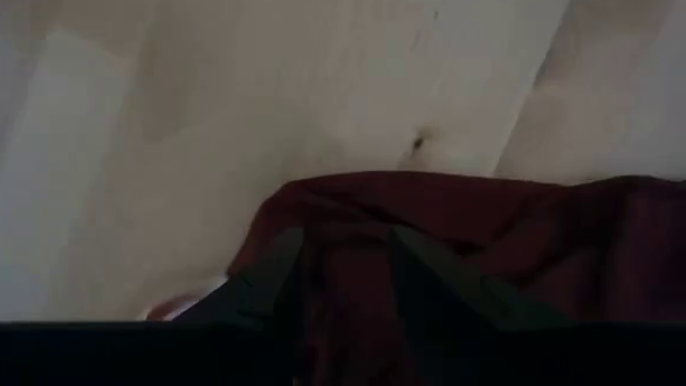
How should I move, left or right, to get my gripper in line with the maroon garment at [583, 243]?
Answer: Confirmed: right.
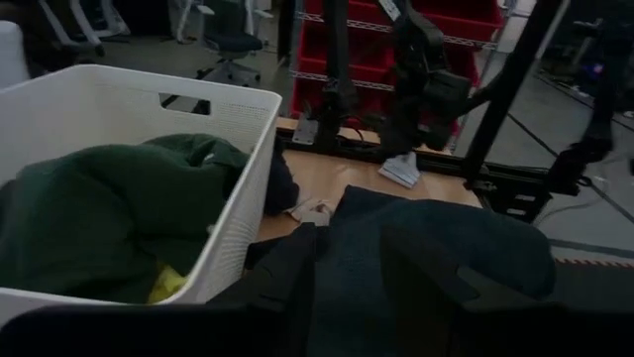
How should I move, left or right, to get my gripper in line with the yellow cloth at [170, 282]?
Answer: Confirmed: left.
